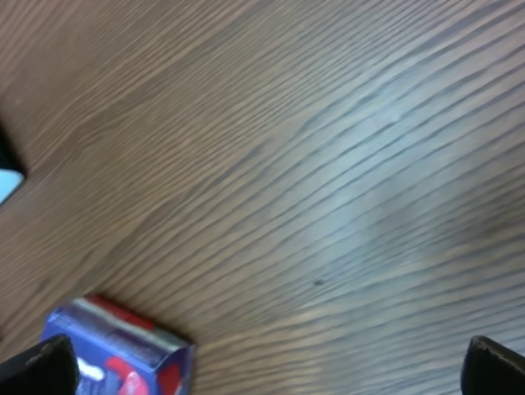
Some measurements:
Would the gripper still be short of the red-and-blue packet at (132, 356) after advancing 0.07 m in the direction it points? yes
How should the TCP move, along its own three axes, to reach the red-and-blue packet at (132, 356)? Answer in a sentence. The hand-frame displacement from the fingertips to the red-and-blue packet at (132, 356) is 0.101 m to the left, 0.150 m down and 0.152 m forward.
